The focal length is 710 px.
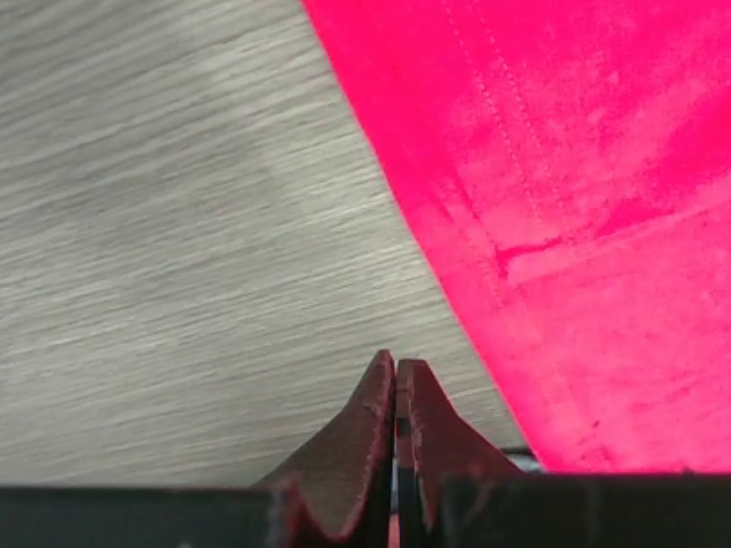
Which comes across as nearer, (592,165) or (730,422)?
(592,165)

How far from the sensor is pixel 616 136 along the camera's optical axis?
17.5 centimetres

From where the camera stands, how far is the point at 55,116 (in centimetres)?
18.2

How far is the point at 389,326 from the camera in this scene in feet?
0.747

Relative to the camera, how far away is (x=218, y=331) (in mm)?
233

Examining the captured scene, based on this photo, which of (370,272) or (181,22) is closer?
(181,22)

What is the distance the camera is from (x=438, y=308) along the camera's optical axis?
0.724ft

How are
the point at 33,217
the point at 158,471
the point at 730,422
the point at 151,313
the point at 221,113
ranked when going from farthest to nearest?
1. the point at 158,471
2. the point at 730,422
3. the point at 151,313
4. the point at 33,217
5. the point at 221,113

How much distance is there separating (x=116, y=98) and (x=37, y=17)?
24 millimetres

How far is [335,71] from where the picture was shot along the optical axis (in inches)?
6.66

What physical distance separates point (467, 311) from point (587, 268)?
39 millimetres

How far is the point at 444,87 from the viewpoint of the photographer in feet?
0.557

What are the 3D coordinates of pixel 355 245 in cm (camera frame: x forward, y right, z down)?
(20.5, -0.3, -0.8)

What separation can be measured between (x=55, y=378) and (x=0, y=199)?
0.077 meters

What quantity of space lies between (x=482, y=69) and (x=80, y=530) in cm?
15.1

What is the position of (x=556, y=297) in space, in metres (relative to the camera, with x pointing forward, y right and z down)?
(0.215, 0.059, 0.007)

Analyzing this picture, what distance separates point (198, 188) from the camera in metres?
0.195

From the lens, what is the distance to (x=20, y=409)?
0.873 feet

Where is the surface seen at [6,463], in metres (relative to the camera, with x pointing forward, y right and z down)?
(0.292, -0.143, 0.076)

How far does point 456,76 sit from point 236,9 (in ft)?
0.172

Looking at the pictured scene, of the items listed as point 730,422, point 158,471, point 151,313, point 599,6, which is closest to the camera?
point 599,6

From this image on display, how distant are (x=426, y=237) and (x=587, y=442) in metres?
0.119

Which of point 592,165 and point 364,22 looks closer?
point 364,22
